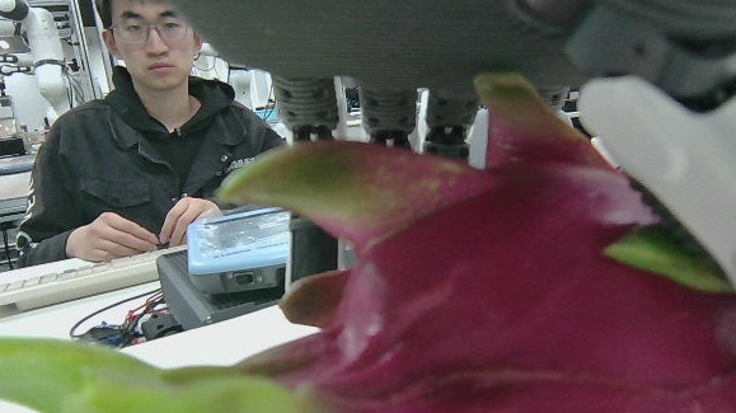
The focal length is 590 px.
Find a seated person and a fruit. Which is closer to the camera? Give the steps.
Seated person: at (143, 148), depth: about 116.7 cm
Fruit: at (548, 365), depth: about 9.1 cm
Comparison: 9.1 < 116.7
Closer: fruit
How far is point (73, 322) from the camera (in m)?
0.661
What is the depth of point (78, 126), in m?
1.159
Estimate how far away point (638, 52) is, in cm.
7.3
